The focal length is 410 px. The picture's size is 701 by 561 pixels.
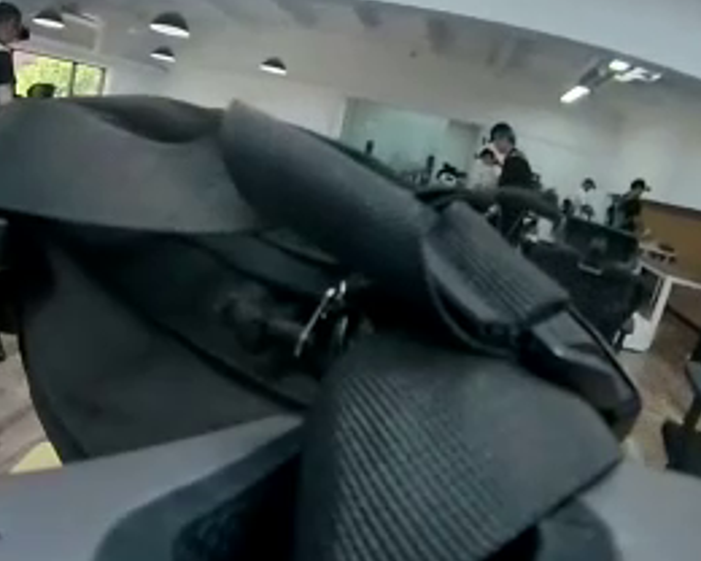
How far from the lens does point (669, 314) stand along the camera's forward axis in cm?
461.7

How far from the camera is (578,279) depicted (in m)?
1.552

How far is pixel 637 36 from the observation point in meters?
1.949

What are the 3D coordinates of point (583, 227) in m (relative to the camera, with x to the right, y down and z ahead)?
(0.944, -0.190, 1.491)

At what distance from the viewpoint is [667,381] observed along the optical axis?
106.58 inches

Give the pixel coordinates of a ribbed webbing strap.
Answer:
(419, 543)

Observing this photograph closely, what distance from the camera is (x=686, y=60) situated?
6.239 feet

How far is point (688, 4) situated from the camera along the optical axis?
177.7 centimetres

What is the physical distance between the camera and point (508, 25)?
2.152m

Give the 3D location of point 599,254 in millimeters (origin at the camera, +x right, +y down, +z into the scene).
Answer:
(989, -76, 1456)

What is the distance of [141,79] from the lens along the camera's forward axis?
5.641 metres
